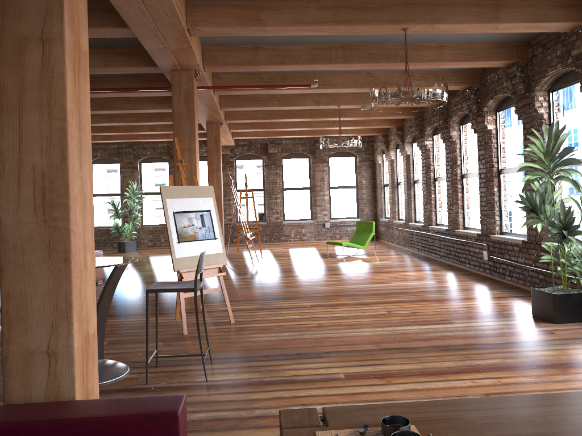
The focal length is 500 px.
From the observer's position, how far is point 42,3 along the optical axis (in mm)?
2073

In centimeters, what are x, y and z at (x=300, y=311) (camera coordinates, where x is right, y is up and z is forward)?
(12, -142, 611)

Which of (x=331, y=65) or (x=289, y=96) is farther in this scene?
(x=289, y=96)

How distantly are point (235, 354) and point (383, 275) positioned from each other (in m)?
4.70

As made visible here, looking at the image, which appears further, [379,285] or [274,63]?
[379,285]

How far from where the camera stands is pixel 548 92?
6.66m

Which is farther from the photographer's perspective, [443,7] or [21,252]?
[443,7]

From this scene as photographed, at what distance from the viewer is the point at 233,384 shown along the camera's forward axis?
3773mm

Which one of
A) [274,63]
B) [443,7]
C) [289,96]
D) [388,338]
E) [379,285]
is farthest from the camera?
[289,96]

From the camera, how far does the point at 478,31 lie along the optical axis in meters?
5.46

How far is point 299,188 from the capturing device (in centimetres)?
1597

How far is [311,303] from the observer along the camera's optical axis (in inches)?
259

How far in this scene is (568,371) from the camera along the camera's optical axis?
12.5 feet

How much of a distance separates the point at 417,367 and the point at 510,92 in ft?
15.9

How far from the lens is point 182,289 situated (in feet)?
12.7

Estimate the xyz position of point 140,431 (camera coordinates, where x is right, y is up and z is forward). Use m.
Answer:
(-0.55, -0.87, 1.85)

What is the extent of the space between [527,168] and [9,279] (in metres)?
4.92

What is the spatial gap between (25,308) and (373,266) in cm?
833

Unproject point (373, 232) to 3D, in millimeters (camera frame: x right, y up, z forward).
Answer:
(1941, -886, 11817)

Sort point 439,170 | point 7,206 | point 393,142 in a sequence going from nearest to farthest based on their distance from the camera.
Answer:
point 7,206 → point 439,170 → point 393,142

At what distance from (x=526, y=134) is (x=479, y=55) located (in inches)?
50.5

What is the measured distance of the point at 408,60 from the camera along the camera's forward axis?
6666 millimetres

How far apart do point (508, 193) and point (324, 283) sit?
321 cm
